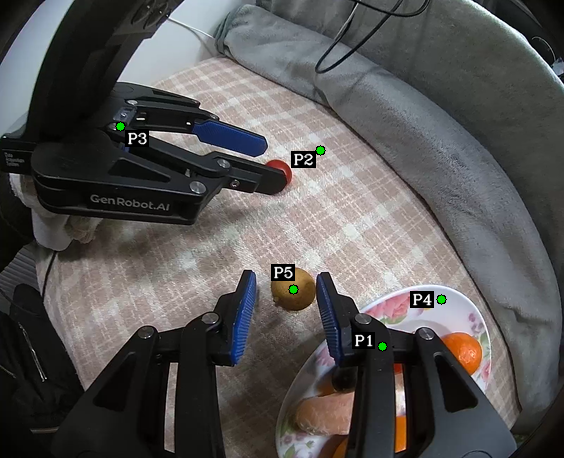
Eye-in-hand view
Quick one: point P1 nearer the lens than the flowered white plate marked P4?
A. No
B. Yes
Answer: B
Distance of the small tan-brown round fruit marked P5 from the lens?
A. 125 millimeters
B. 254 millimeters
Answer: A
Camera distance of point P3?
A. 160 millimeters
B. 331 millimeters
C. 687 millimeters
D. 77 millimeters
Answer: D
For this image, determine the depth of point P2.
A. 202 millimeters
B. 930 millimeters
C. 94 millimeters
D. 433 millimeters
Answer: A
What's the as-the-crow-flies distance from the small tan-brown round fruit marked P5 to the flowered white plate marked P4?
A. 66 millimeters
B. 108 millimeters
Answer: B
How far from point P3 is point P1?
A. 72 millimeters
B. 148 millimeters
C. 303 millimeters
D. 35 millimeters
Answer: B
